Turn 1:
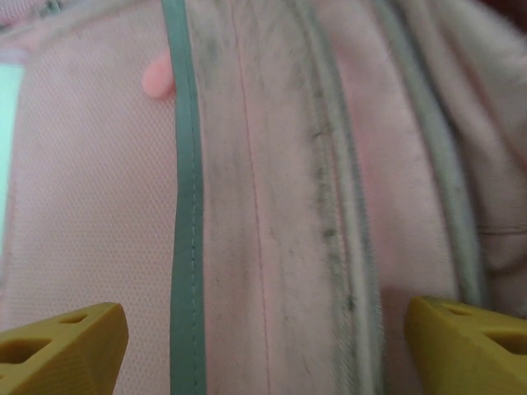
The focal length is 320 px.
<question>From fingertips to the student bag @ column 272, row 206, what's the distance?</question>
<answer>Straight-line range from the fingertips to the student bag @ column 272, row 206: 0.033 metres.</answer>
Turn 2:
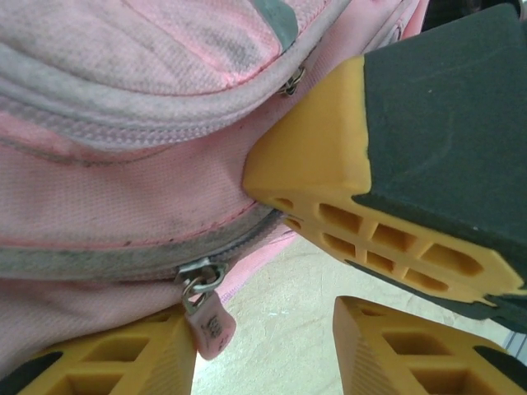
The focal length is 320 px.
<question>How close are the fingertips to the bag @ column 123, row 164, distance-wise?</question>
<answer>Right now, the bag @ column 123, row 164 is 0.056 metres from the gripper tips.</answer>
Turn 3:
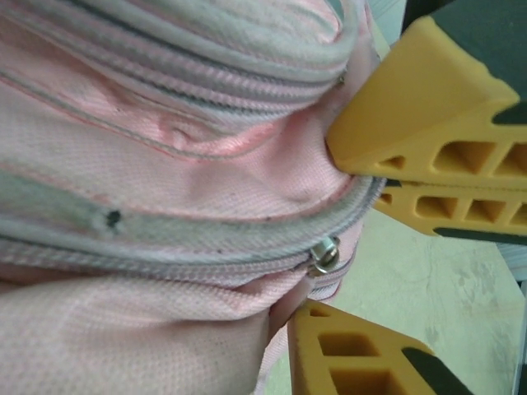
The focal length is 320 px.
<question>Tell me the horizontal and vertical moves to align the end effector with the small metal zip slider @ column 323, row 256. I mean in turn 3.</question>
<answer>For the TCP to aim directly at the small metal zip slider @ column 323, row 256, the required in-plane correction is 0.013 metres right and 0.028 metres up.</answer>
